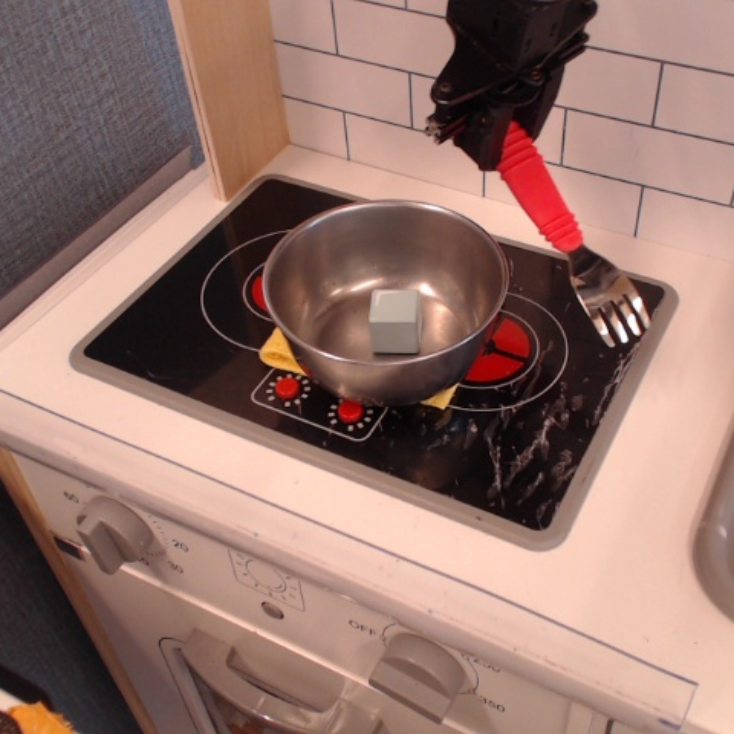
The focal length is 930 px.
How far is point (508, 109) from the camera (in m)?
0.436
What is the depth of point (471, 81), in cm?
41.6
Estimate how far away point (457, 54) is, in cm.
42.3
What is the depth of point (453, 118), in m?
0.429
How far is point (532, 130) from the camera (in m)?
0.479
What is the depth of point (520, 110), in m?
0.477
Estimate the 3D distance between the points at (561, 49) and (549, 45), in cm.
3.6
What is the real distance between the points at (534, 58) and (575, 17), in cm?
3.9
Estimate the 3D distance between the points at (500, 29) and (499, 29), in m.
0.001
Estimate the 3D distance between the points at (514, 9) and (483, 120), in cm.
5.5
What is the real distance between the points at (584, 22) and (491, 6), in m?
0.060
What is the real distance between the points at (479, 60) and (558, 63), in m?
0.048
